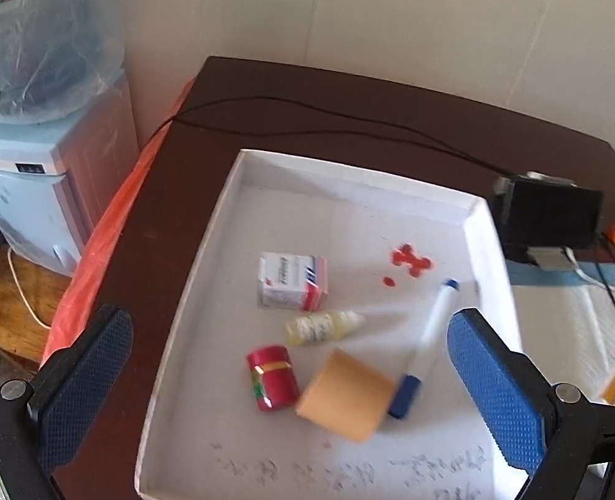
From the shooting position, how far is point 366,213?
37.3 centimetres

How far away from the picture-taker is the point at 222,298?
292 mm

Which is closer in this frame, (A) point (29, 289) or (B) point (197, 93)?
(B) point (197, 93)

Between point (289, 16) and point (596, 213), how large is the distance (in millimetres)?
530

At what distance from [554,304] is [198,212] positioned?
0.374m

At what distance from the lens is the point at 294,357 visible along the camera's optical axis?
27.3cm

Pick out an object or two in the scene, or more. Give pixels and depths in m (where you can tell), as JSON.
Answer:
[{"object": "white tray", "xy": [195, 298], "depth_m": 0.263}, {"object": "tan tape roll", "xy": [344, 395], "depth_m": 0.213}, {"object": "blue-capped marker", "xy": [426, 341], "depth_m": 0.284}, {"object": "water dispenser", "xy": [28, 188]}, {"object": "red tin", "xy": [273, 377], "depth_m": 0.234}, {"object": "small dropper bottle", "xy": [322, 327], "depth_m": 0.274}]

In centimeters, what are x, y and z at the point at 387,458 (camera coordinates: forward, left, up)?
(23.5, -5.6, -14.7)

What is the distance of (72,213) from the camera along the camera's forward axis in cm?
51.2

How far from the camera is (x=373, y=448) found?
0.782ft

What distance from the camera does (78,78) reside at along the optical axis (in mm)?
427

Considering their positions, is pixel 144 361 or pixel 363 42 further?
pixel 363 42

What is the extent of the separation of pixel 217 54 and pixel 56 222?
39.2 cm

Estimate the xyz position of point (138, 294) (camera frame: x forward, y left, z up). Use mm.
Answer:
(283, 134, -38)

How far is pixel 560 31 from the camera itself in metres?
0.486

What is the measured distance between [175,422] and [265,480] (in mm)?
71

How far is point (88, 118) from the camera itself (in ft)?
1.593

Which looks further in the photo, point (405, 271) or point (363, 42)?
point (363, 42)
